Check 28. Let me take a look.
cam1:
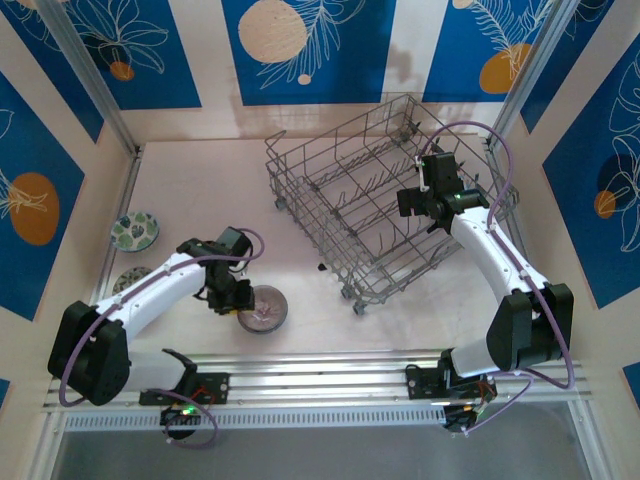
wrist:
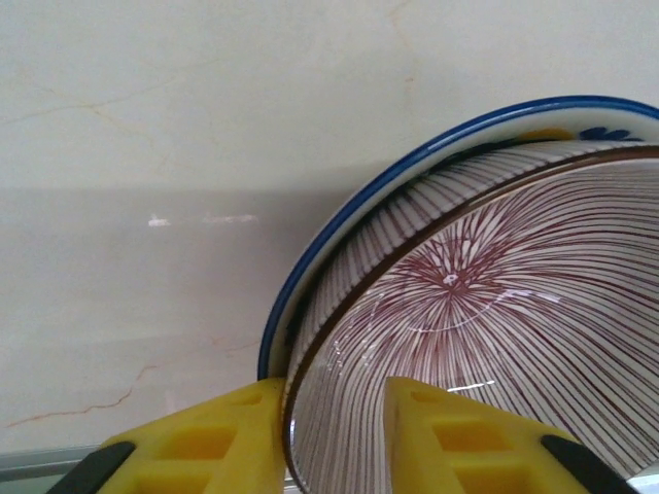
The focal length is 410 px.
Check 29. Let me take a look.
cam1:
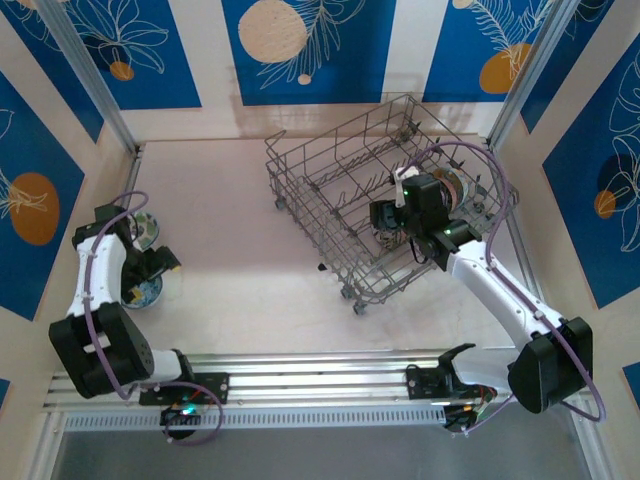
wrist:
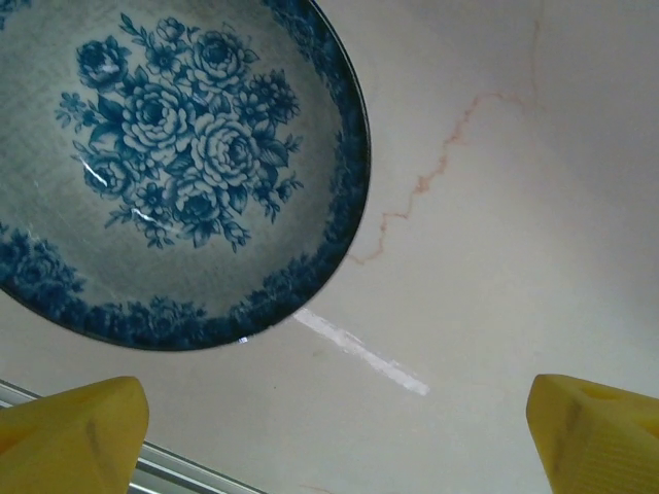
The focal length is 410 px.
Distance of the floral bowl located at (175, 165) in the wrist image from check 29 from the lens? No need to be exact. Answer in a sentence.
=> Relative to the camera, the floral bowl located at (175, 165) in the wrist image from check 29 sits at a depth of 15 cm.
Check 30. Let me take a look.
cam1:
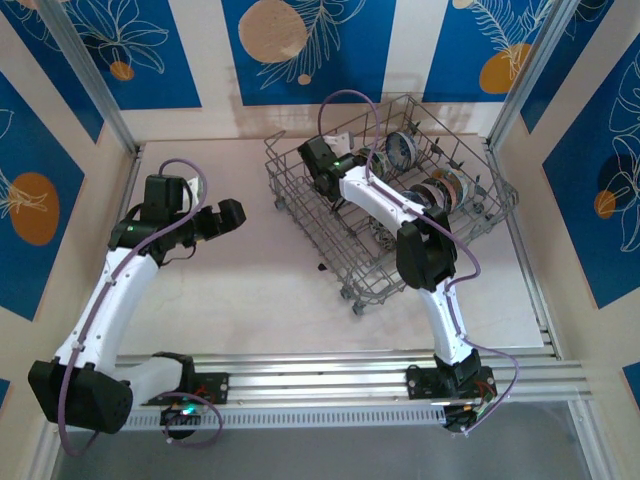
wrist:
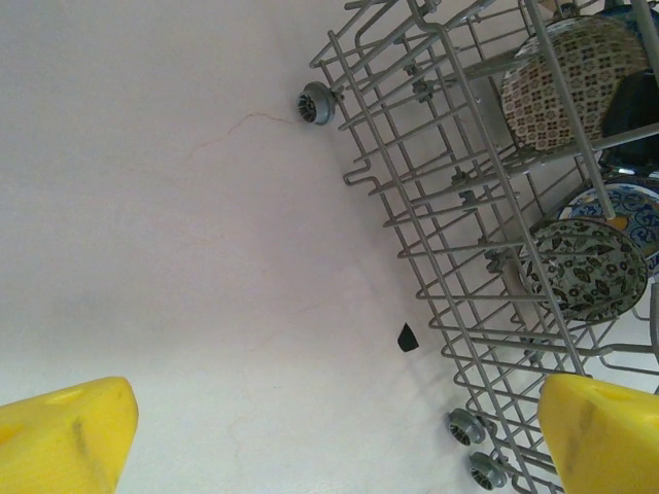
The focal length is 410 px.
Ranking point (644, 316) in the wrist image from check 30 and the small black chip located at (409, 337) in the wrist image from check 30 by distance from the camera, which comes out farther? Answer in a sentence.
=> From the camera's viewpoint, the farther of point (644, 316) in the wrist image from check 30 and the small black chip located at (409, 337) in the wrist image from check 30 is point (644, 316) in the wrist image from check 30.
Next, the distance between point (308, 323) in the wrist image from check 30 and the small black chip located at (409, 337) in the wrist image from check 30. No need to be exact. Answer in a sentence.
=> The distance separating point (308, 323) in the wrist image from check 30 and the small black chip located at (409, 337) in the wrist image from check 30 is roughly 11 cm.
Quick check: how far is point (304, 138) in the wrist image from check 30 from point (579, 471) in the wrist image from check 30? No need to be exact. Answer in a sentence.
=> The 3D distance between point (304, 138) in the wrist image from check 30 and point (579, 471) in the wrist image from check 30 comes to 32 cm.
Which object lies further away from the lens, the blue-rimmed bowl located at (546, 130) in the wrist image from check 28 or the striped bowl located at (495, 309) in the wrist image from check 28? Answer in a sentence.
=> Between the blue-rimmed bowl located at (546, 130) in the wrist image from check 28 and the striped bowl located at (495, 309) in the wrist image from check 28, the greater distance from the camera belongs to the striped bowl.
